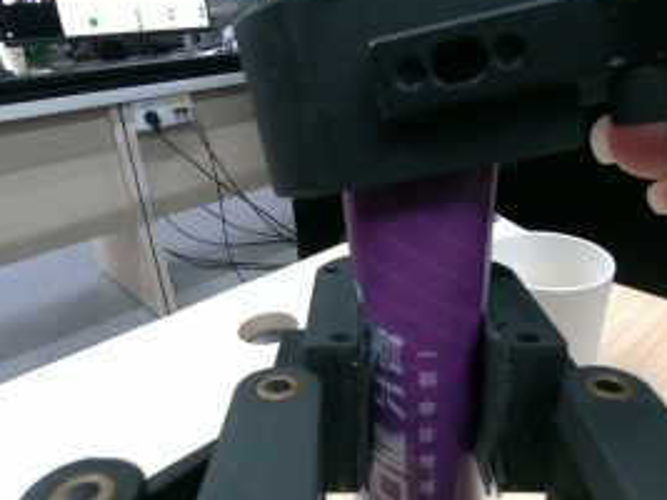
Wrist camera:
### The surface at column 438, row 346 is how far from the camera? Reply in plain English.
Seen from the camera, the surface at column 438, row 346 lies at a depth of 0.08 metres.

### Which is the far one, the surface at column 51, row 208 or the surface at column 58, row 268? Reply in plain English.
Of the surface at column 51, row 208 and the surface at column 58, row 268, the one with the larger depth is the surface at column 58, row 268.

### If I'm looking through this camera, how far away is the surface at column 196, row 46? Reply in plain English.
The z-distance from the camera to the surface at column 196, row 46 is 1.88 metres.

